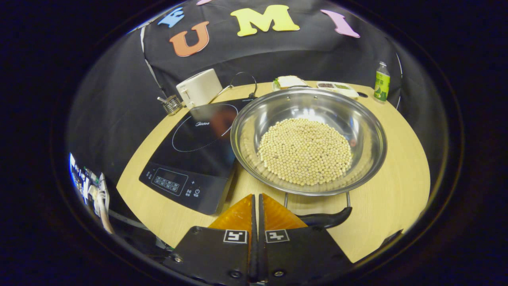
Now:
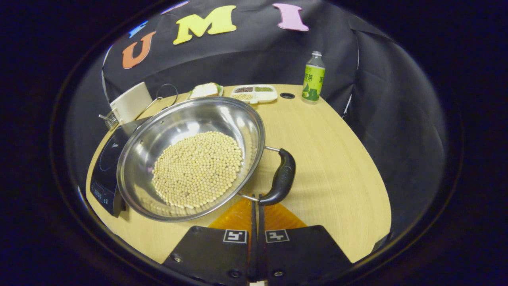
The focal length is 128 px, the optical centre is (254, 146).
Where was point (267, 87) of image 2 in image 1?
[343, 85]
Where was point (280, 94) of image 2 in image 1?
[357, 93]
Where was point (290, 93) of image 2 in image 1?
[363, 93]
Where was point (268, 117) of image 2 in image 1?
hidden
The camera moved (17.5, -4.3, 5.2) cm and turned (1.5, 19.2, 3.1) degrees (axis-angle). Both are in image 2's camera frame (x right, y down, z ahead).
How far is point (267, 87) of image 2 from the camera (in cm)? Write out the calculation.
Same point in image 1: (343, 85)
Lens distortion: too large to triangulate
Estimated depth ≈ 46.4 cm
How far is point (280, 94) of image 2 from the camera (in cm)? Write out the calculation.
Same point in image 1: (357, 93)
Lens distortion: too large to triangulate
Estimated depth ≈ 43.2 cm
